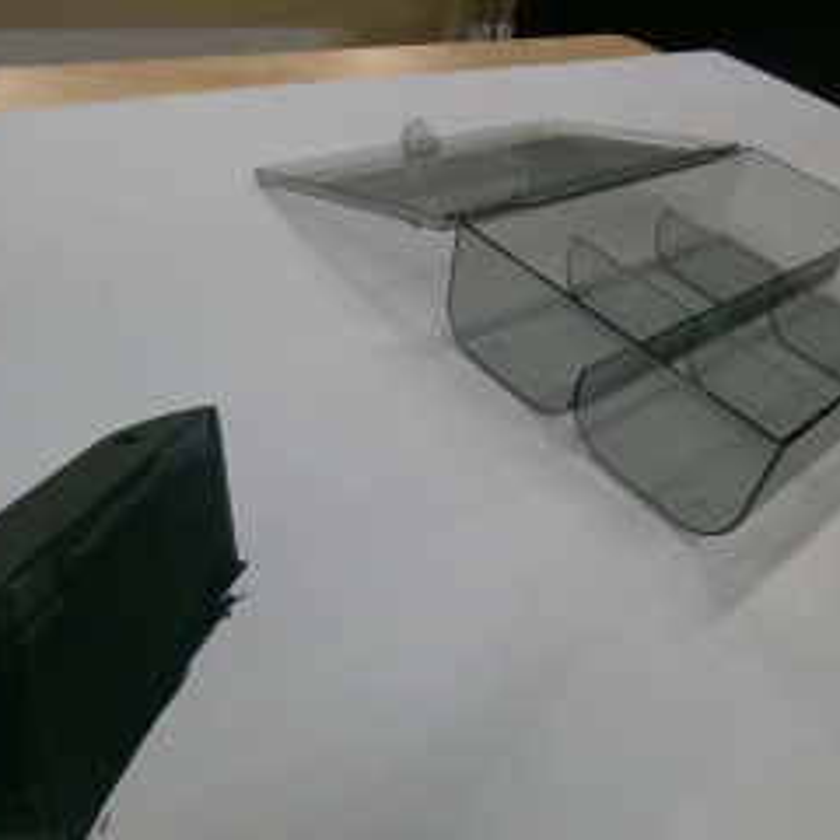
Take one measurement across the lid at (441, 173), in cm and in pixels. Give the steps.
True size ≈ 16.3 cm
Endpoints: (260, 169), (642, 178)
Size in pixels = √((642 − 260)² + (178 − 169)²) = 382 px
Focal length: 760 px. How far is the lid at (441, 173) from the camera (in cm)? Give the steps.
Depth = focal length × true size / size in pixels = 760 × 16.3 / 382 = 32.4 cm
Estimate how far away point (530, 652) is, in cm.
18.0
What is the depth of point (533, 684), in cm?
17.4
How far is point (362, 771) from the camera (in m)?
0.152
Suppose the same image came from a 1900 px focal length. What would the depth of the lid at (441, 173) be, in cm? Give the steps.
Depth = focal length × true size / size in pixels = 1900 × 16.3 / 382 = 81.1 cm
